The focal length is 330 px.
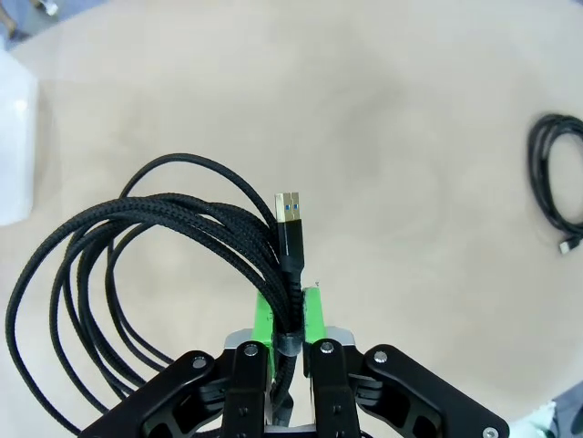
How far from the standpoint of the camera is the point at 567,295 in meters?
0.32

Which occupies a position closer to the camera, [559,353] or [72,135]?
[72,135]

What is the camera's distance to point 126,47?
28.3 cm

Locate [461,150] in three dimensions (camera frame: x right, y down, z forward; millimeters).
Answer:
(175, -77, 302)

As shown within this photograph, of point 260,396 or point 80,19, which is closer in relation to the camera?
point 260,396

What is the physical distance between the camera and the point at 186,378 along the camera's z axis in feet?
0.30

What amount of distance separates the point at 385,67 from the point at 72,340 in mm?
444

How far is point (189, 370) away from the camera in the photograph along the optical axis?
9.5 centimetres

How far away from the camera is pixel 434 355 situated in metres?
0.32

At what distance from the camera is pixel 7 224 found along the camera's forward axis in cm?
26.8

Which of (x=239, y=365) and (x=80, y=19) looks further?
(x=80, y=19)

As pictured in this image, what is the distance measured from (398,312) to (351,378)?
0.763 ft

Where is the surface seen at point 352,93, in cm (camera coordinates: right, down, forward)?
(6.0, -12.5, 29.5)

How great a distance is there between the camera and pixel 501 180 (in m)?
0.31

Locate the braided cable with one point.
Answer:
(161, 212)

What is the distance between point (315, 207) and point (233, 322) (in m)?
0.13

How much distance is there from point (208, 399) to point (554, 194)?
1.380 ft

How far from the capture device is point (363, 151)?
0.981 ft
